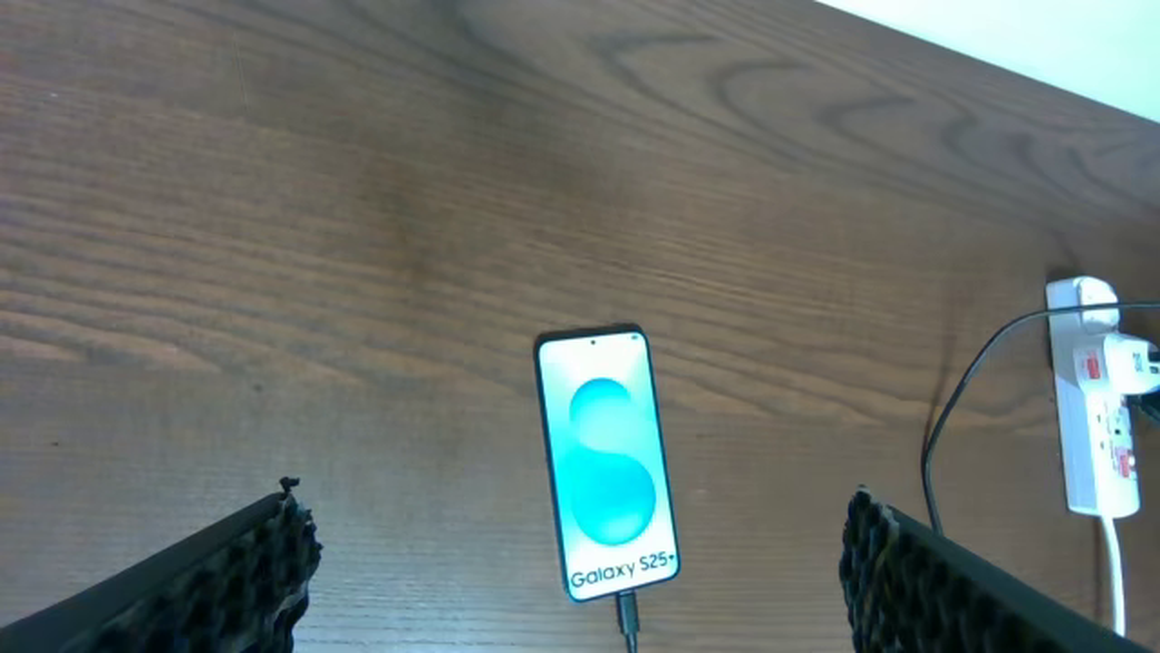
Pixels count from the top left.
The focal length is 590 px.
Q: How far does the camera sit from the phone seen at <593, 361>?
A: approximately 36.9 centimetres
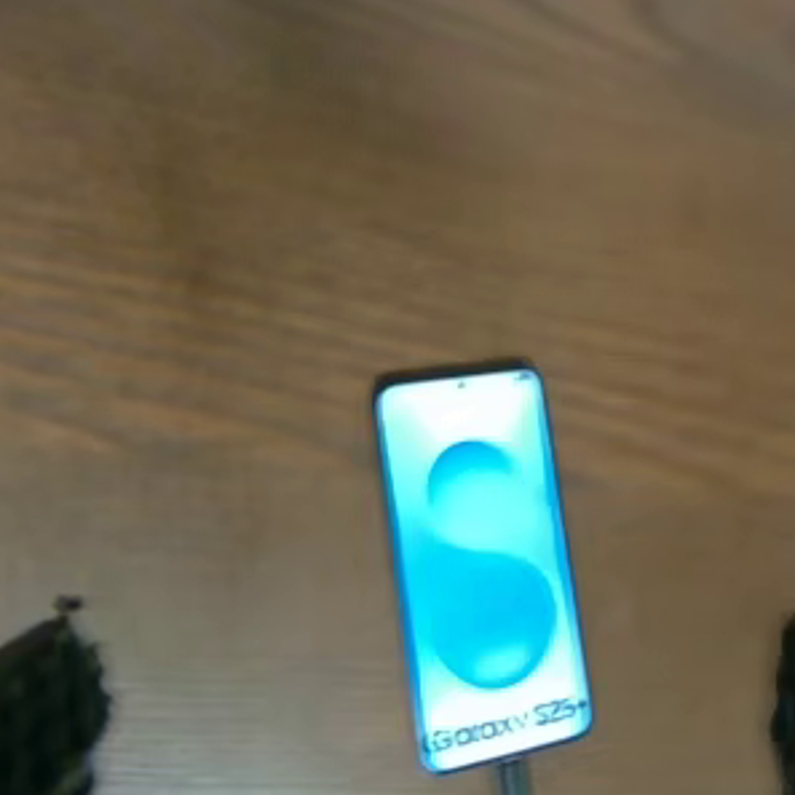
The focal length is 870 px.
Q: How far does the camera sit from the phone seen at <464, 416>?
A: approximately 36.4 centimetres
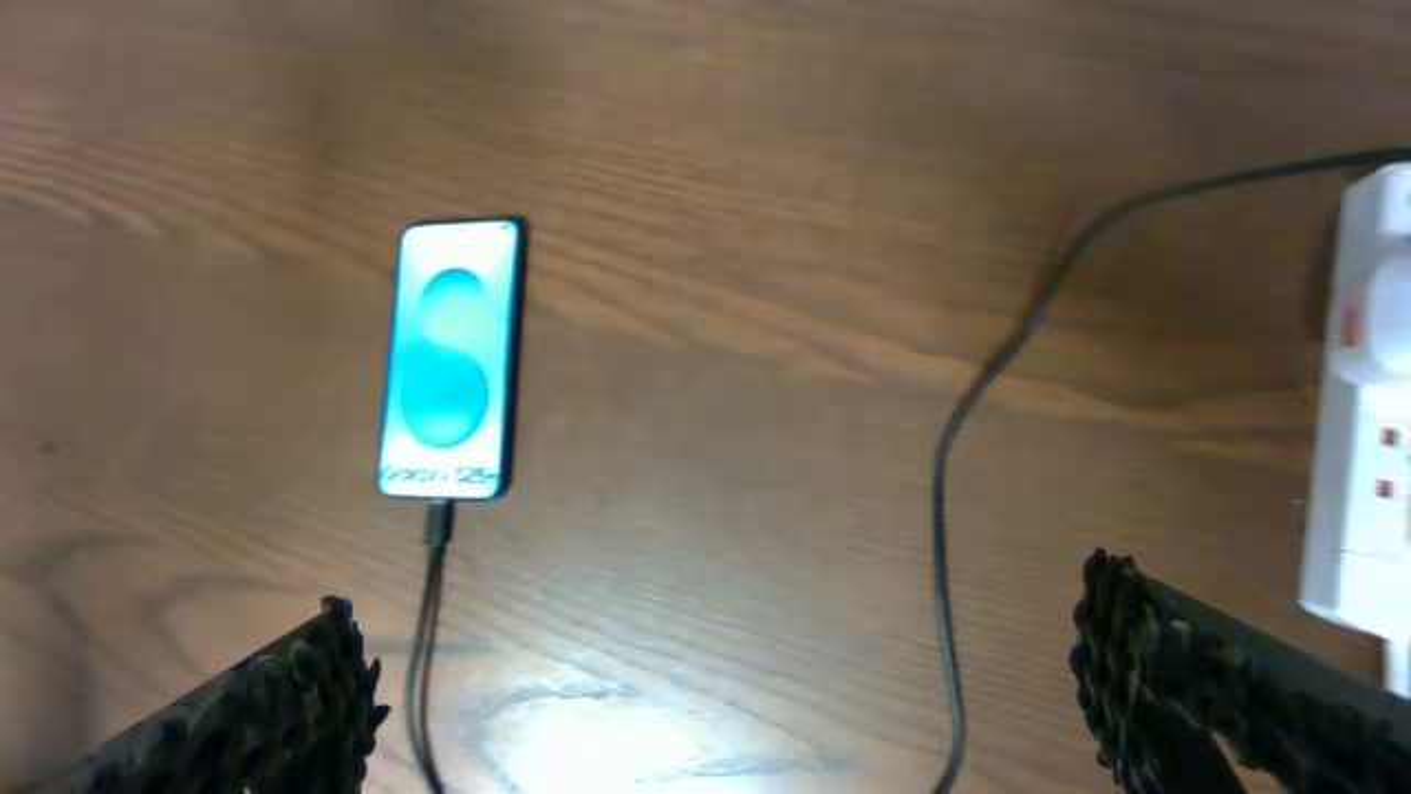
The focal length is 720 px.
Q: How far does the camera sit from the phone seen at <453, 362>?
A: approximately 39.6 centimetres
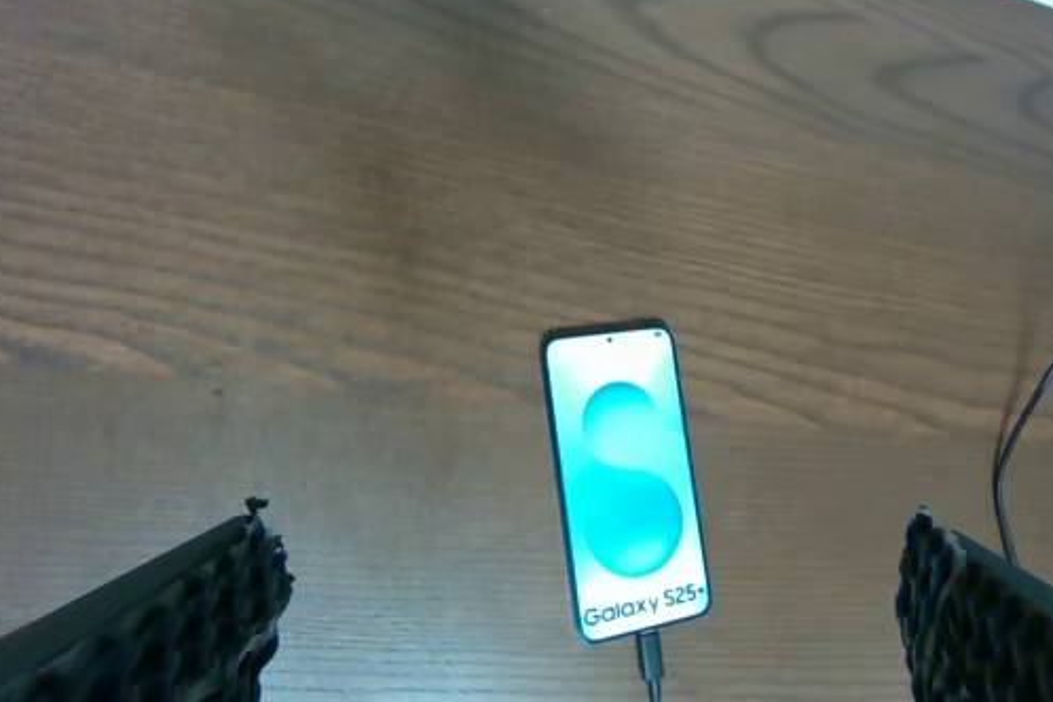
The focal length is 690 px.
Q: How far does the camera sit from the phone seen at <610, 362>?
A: approximately 36.9 centimetres
